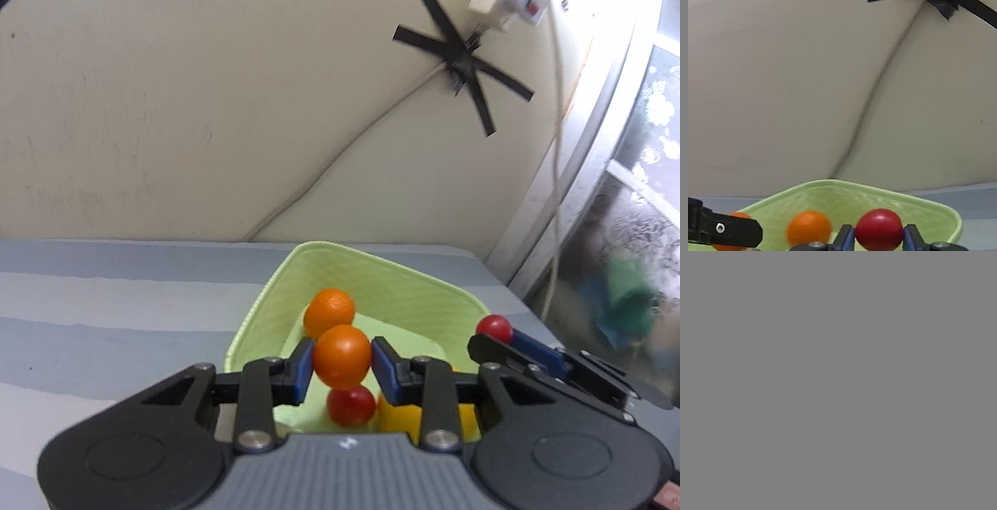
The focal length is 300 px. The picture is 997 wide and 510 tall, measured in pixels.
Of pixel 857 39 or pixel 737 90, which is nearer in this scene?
pixel 857 39

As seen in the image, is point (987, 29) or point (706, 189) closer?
point (987, 29)

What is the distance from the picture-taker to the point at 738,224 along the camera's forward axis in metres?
0.155

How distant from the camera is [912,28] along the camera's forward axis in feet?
1.119

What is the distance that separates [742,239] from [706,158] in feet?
1.079

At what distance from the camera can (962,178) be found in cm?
37.2

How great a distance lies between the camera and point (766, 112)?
1.327 feet

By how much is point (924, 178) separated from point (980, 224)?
0.122 metres

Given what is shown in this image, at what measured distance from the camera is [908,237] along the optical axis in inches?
4.63

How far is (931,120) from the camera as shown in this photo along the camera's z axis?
1.191 ft

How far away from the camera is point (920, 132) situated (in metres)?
0.370

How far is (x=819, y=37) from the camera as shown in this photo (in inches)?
14.41

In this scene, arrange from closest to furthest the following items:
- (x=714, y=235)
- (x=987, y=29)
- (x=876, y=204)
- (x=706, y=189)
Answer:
(x=714, y=235), (x=876, y=204), (x=987, y=29), (x=706, y=189)

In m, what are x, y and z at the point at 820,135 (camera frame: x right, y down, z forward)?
(-0.029, 0.013, 0.397)

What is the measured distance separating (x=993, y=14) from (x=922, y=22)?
0.291 ft

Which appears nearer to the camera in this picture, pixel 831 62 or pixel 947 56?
pixel 947 56

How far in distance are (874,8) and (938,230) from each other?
26.0 cm

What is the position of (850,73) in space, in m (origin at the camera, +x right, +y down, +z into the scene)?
(0.008, -0.064, 0.369)

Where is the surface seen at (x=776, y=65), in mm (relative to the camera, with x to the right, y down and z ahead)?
(-87, -79, 386)

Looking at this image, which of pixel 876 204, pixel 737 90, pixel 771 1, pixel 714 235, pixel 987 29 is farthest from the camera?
pixel 737 90

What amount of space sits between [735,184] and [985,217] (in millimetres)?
356

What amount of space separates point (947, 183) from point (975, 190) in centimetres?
4.6

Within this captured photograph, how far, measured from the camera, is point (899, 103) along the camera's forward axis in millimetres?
366
